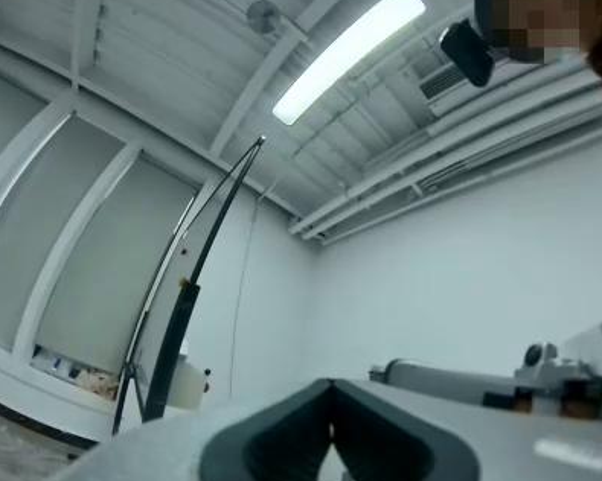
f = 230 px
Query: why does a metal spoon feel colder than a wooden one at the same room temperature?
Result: Metal conducts heat away from your hand faster than wood does.
Query: Please tell me the depth of the point located at (177, 308) as seen from the camera. Use a full sentence.
Result: The point located at (177, 308) lies at roughly 0.43 metres from the camera.
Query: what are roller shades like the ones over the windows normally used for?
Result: blocking sunlight
Query: Compute the depth of the spot at (368, 285) in camera coordinates. Use a full sentence.
Result: From the viewpoint of this photo, the spot at (368, 285) is 1.91 metres away.
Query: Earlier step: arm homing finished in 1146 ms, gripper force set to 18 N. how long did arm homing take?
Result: 1146 ms
Query: Give me the depth of the spot at (477, 285). Use a full sentence.
Result: The distance between the lens and the spot at (477, 285) is 1.17 metres.
Query: How far into the scene is the spot at (128, 352), counting from the camera? Use a full sentence.
Result: The range from the camera to the spot at (128, 352) is 1.40 metres.
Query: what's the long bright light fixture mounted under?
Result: the ceiling
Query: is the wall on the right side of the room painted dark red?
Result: No, the wall on the right is white.
